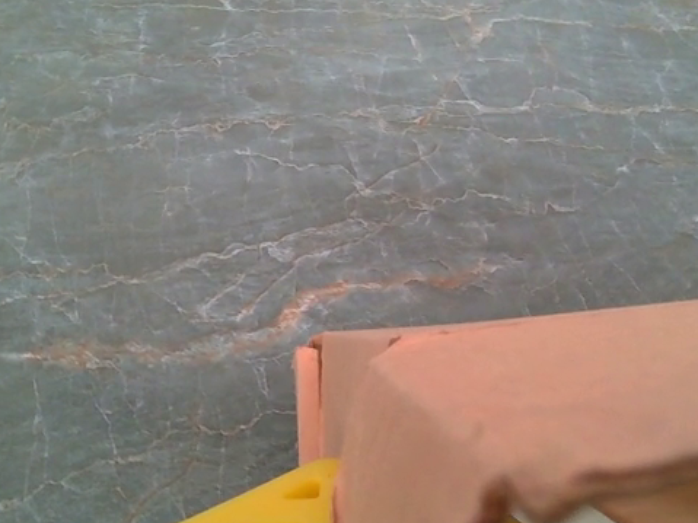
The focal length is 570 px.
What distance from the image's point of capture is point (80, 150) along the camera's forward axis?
0.798ft

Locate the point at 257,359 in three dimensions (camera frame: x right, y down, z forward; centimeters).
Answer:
(-3.2, 3.4, 19.8)

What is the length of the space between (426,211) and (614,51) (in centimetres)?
16.6

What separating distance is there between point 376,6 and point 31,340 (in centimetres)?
24.5

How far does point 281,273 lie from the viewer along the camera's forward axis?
8.59 inches

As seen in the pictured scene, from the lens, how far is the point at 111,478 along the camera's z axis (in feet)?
0.561

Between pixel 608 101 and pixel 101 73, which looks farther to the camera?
pixel 608 101

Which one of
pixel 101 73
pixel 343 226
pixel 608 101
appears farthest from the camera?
pixel 608 101

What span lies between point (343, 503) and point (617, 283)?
19.2 centimetres

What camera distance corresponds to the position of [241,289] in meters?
0.213

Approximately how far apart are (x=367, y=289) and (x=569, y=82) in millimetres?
170

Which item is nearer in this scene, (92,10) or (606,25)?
(92,10)

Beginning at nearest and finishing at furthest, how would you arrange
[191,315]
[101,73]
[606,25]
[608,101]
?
1. [191,315]
2. [101,73]
3. [608,101]
4. [606,25]

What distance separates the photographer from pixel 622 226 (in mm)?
248

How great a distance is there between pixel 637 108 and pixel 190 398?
0.839ft

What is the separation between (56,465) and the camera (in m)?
0.172

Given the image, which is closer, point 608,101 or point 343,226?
point 343,226

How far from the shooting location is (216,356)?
0.197 m

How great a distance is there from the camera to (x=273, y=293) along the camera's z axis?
213 mm

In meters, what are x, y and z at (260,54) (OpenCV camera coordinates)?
(-0.045, -0.103, 0.290)

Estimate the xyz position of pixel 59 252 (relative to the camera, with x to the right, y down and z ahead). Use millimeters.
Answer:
(-109, -3, 214)

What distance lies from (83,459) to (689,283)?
0.771 ft

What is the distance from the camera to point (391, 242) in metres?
0.231
